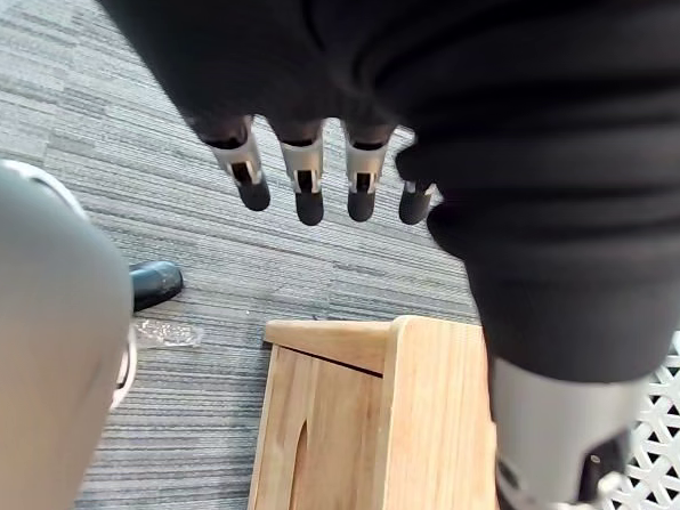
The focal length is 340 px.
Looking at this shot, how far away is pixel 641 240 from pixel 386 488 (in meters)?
0.217

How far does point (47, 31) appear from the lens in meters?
0.545

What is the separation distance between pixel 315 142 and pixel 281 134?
0.019 m

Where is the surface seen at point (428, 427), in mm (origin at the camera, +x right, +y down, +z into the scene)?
(58, 113, 221)

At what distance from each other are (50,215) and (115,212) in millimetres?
476

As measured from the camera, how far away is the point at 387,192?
0.739 m

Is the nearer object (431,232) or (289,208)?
(431,232)

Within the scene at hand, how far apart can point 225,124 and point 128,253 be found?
0.538 meters

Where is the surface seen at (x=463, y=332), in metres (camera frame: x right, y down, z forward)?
(0.087, 0.055, 0.239)

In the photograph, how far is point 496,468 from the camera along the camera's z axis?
81mm

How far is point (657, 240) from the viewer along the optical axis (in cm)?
4.5

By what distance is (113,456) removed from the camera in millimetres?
512

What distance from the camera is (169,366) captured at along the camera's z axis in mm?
553

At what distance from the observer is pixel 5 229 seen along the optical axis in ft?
0.390

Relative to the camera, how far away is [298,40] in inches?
2.56

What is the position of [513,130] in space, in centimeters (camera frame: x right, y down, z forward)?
(2.4, -1.7, 4.8)

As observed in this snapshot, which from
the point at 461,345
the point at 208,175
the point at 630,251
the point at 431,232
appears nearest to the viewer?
the point at 630,251

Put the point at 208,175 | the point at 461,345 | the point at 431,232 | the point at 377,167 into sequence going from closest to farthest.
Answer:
the point at 431,232 < the point at 377,167 < the point at 461,345 < the point at 208,175

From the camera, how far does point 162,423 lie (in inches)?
21.23

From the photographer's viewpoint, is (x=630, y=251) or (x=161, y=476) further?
(x=161, y=476)

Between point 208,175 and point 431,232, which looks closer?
point 431,232

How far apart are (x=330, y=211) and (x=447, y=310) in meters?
0.343

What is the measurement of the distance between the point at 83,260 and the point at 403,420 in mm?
194
